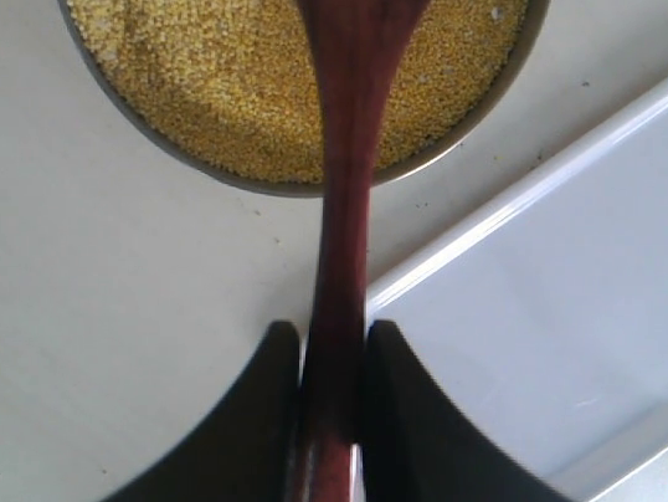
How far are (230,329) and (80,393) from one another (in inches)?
2.86

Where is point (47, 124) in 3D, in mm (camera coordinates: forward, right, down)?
(242, -113, -50)

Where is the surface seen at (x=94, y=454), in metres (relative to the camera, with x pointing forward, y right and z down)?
(0.299, -0.113, 0.095)

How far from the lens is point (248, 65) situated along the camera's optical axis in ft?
0.636

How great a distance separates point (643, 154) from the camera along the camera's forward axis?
0.986 feet

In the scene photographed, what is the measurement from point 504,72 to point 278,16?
0.078 metres

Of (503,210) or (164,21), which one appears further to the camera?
(503,210)

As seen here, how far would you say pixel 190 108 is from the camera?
0.194 meters

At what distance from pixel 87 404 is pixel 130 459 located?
37 millimetres

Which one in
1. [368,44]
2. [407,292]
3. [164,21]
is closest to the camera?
[368,44]

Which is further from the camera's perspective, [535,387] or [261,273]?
[535,387]

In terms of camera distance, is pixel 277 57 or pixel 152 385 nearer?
pixel 277 57

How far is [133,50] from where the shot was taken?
7.24 inches

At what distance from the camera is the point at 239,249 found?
277 mm

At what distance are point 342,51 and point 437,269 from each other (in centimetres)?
20.7

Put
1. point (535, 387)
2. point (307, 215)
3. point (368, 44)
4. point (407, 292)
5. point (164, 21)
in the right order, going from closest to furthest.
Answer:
1. point (368, 44)
2. point (164, 21)
3. point (307, 215)
4. point (407, 292)
5. point (535, 387)

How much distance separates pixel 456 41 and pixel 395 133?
3.6cm

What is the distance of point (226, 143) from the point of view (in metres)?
0.201

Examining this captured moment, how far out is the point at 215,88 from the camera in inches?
7.48

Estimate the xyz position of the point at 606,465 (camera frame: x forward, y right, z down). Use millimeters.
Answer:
(366, 158, 123)

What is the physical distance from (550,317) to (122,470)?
228 mm

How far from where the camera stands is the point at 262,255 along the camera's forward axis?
28.0 cm

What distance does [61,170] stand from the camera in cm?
24.9
